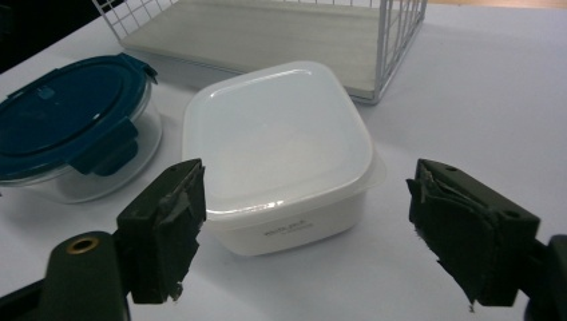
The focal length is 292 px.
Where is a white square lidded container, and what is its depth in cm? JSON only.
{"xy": [281, 140], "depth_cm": 17.6}
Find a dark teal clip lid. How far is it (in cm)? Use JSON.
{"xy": [63, 111], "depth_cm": 23.8}
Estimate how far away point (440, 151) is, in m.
0.228
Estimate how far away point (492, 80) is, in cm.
26.4
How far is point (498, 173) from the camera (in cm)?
20.9
